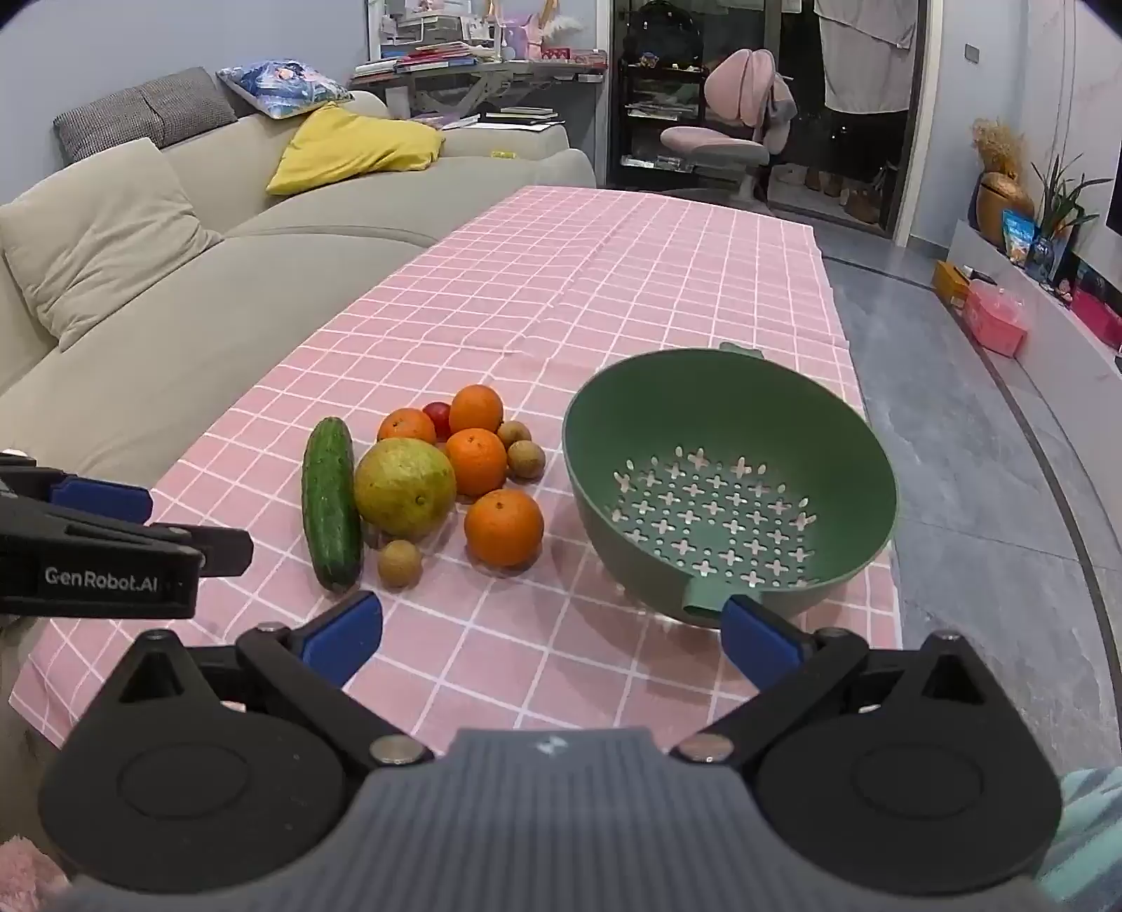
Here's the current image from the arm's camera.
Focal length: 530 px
Seen from the camera, in which direction would pushing the orange at (504, 527) sideways first bring it nearer to the cucumber: left or right?
[A] right
[B] left
Answer: [B] left
Say the cucumber is blown leftward. Does it drift toward the middle or the edge of the image?
[A] the edge
[B] the middle
Answer: [A] the edge
